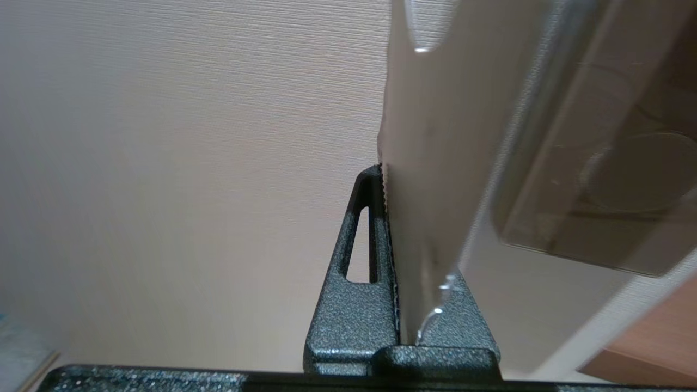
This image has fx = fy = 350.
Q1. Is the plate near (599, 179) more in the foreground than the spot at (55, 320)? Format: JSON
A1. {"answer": true}

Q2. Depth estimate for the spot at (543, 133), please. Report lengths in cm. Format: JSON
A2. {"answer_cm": 11.7}

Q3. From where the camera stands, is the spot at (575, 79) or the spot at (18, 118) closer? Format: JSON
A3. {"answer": "spot at (575, 79)"}

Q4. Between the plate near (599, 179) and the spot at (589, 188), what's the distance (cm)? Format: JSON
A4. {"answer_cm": 0.5}

